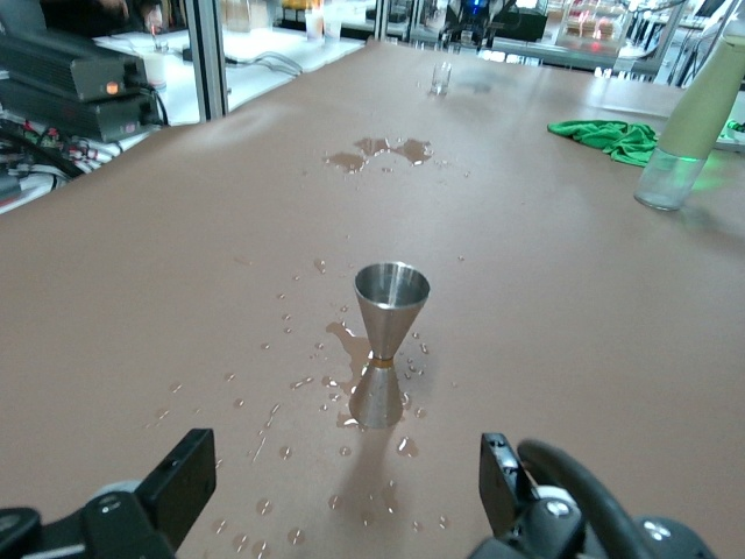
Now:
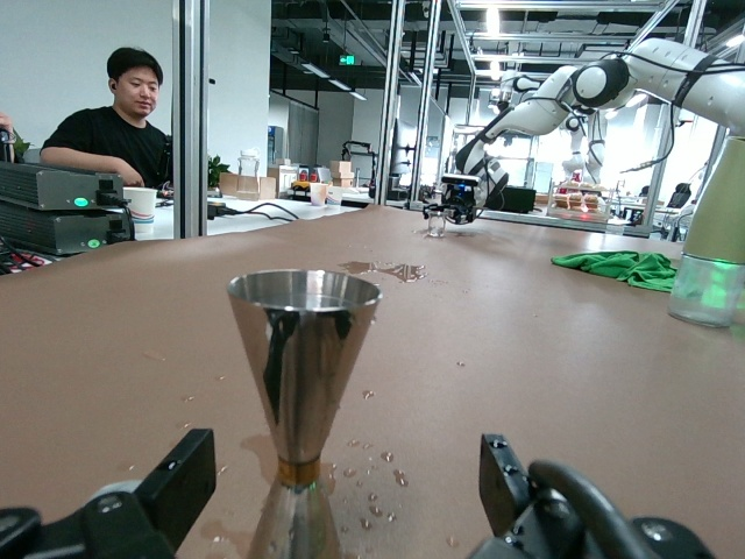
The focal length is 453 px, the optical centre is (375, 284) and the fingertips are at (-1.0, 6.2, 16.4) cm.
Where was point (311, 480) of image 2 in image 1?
[390, 366]
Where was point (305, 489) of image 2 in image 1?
[386, 369]
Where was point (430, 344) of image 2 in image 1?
[436, 239]
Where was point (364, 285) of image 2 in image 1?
[421, 281]
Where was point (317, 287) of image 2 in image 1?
[397, 284]
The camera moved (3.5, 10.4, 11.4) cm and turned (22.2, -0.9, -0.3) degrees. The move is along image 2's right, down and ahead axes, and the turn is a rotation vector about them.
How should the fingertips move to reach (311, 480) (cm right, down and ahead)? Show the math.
Match in image 1: (390, 366)
Lens distortion: small
Corrected for the turn = (390, 366) rotated by (-22.2, 0.9, 0.3) degrees = (399, 572)
Parallax in y = 572 - 480 = 92 px
Pixels from centre = 572 - 284 = 288 px
Depth = (focal length * move down - pixels from centre * move ahead) / parallax = (453 * 10.4 - 288 * 11.4) / 92 = (4711.2 - 3283.2) / 92 = 1428 / 92 = 15.5 cm
Right of the camera = (x - centre x) * depth / focal length = (311 - 375) * 15.5 / 453 = -2.2 cm
Down from the camera = (y - centre y) * depth / focal length = (480 - 284) * 15.5 / 453 = 6.7 cm
From the fingertips = (right, down, depth) - fingertips = (-2.2, 6.7, 15.5) - (-1.0, 6.2, 16.4) = (-1.2, 0.5, -0.9) cm
Between the fingers? yes
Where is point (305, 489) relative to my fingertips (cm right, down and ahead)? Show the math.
Match in image 1: (386, 369)
Lens distortion: small
Corrected for the turn = (386, 369) rotated by (-22.2, 0.9, 0.3) degrees = (395, 576)
Parallax in x = 395 - 305 = 90 px
Pixels from centre = 395 - 375 = 20 px
Depth = (focal length * move right - pixels from centre * move ahead) / parallax = (453 * 3.5 - 20 * 11.4) / 90 = (1585.5 - 228) / 90 = 1357.5 / 90 = 15.1 cm
Right of the camera = (x - centre x) * depth / focal length = (305 - 375) * 15.1 / 453 = -2.3 cm
Down from the camera = (y - centre y) * depth / focal length = (489 - 284) * 15.1 / 453 = 6.8 cm
From the fingertips = (right, down, depth) - fingertips = (-2.3, 6.8, 15.1) - (-1.0, 6.2, 16.4) = (-1.3, 0.6, -1.3) cm
Between the fingers? yes
